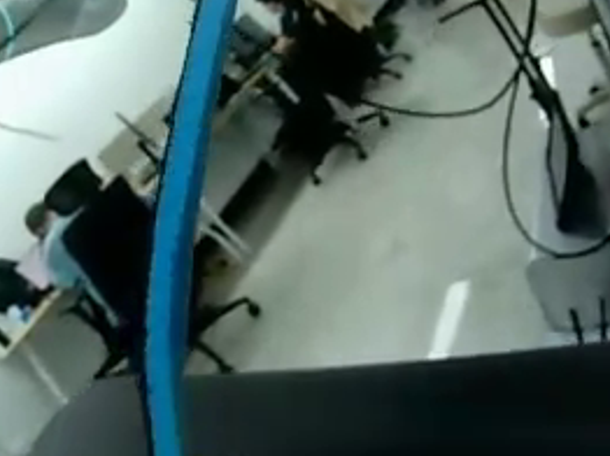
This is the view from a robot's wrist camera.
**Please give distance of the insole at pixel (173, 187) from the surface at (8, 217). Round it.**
Approx. 319 cm.

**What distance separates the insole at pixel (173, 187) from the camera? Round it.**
Approx. 9 cm.

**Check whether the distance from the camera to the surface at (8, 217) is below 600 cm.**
Yep.

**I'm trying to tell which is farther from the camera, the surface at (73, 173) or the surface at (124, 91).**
The surface at (124, 91).

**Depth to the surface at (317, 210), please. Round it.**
Approx. 288 cm.

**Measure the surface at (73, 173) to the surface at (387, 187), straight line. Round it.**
Approx. 152 cm.

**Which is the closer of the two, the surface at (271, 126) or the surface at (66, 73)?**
The surface at (66, 73).

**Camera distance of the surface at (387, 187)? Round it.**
Approx. 252 cm.

